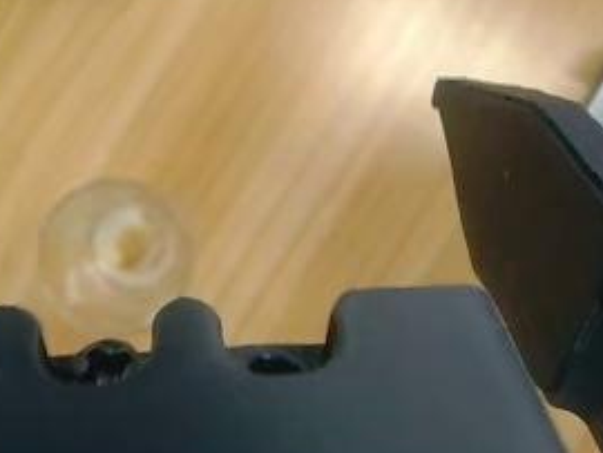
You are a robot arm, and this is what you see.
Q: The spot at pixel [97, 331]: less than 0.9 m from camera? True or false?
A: true
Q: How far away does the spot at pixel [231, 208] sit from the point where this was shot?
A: 0.38 m
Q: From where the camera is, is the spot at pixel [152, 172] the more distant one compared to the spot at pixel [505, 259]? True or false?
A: true
